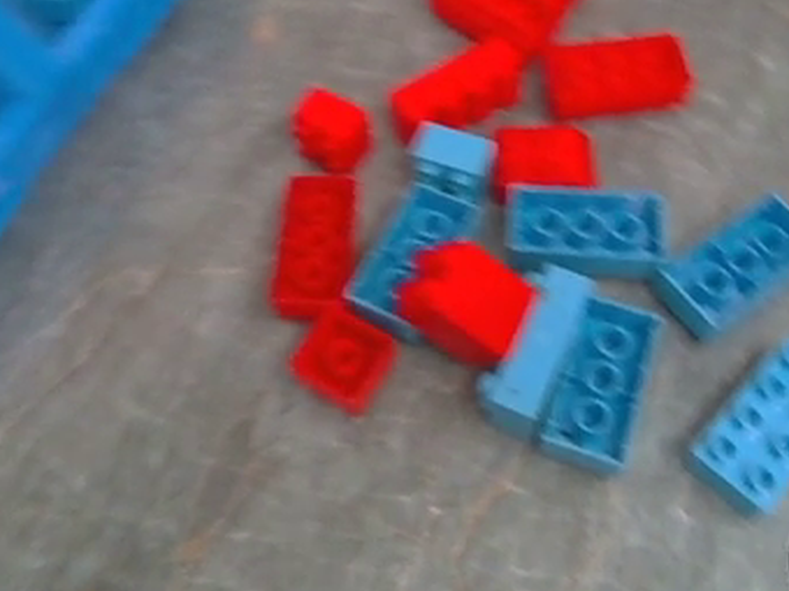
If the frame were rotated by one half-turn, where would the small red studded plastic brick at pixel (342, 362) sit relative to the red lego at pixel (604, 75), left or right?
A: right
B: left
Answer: A: right
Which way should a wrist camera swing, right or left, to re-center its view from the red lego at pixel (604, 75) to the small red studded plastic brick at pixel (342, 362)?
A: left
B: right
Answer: A: left
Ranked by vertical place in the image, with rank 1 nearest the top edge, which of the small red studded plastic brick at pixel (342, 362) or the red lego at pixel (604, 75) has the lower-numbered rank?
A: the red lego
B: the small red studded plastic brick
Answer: A: the red lego
